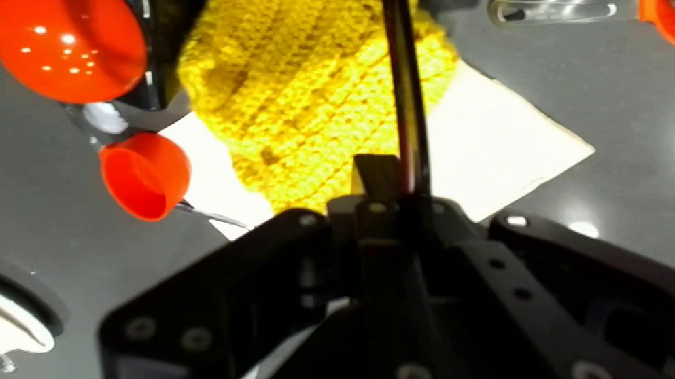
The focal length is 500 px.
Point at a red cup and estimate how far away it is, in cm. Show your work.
Location: (145, 162)
Endpoints: (116, 143), (176, 203)
Size in the image = √((176 − 116)² + (203 − 143)²) = 85 px
Real size ≈ 7.1 cm
Depth = focal length × real size / size in the image = 500 × 7.1 / 85 = 41.8 cm
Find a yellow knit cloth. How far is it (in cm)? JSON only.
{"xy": [287, 76], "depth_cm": 29.8}
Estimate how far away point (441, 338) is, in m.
0.077
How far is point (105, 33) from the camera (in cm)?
25.4
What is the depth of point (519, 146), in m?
0.346
